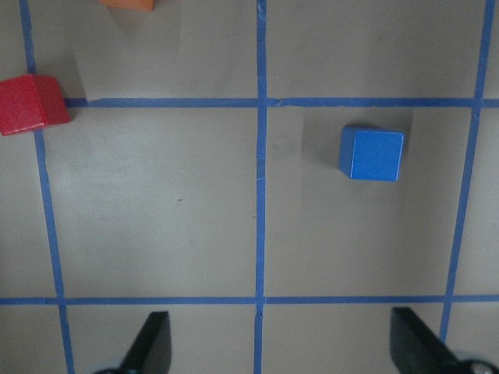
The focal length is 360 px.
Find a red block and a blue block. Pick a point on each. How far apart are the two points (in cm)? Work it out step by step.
Red block: at (32, 101), depth ≈ 34.7 cm
Blue block: at (371, 149), depth ≈ 36.2 cm
Gap across the image ≈ 33.3 cm
Depth gap = 36.2 - 34.7 = 1.5 cm
Straight-line distance = √(gap across the image² + depth gap²) = √(33.3² + 1.5²) = 33.3 cm
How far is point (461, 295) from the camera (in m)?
0.46
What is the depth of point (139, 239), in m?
0.43
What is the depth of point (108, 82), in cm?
39.1
